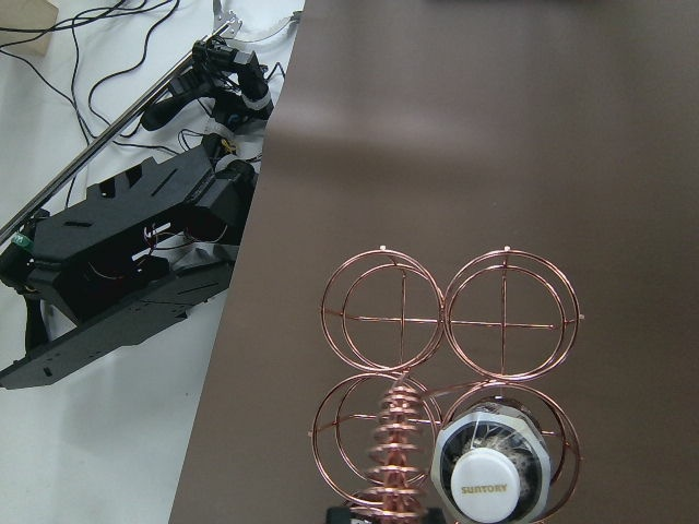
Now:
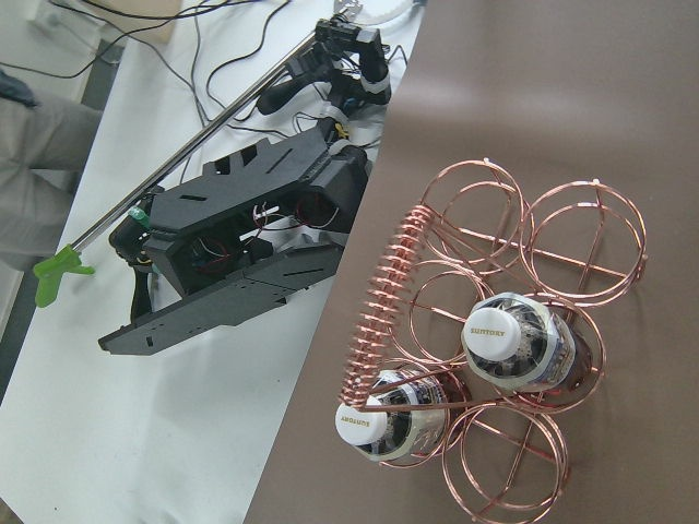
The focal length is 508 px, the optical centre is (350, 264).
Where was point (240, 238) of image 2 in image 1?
[133, 258]
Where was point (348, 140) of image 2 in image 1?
[235, 154]
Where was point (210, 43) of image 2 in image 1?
[89, 56]
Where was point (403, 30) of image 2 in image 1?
[282, 46]
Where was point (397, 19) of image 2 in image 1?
[275, 36]
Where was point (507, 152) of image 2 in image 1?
[376, 167]
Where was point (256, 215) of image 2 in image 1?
[146, 235]
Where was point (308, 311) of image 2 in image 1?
[210, 322]
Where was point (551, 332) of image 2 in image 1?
moved
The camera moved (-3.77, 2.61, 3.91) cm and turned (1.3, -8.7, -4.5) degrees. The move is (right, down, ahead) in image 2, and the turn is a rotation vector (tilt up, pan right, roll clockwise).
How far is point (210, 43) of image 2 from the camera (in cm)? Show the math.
Match in image 1: (89, 56)
Lens distortion: small
Without the rotation = (89, 56) rotated by (-1.3, 8.7, 4.5) degrees = (197, 66)
Disparity in y = 66 - 43 = 23 px
Pixels from centre = 66 - 264 = -198 px
Depth = (focal length × move down - pixels from centre × move ahead) / disparity = (508 × 2.61 - (-198) × 3.91) / 23 = (1325.88 - (-774.18)) / 23 = 2100.06 / 23 = 91.3 cm
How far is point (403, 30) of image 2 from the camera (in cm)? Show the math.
Match in image 1: (282, 46)
Lens distortion: small
Without the rotation = (282, 46) rotated by (-1.3, 8.7, 4.5) degrees = (376, 59)
Disparity in y = 59 - 30 = 29 px
Pixels from centre = 59 - 264 = -205 px
Depth = (focal length × move down - pixels from centre × move ahead) / disparity = (508 × 2.61 - (-205) × 3.91) / 29 = (1325.88 - (-801.55)) / 29 = 2127.43 / 29 = 73.4 cm
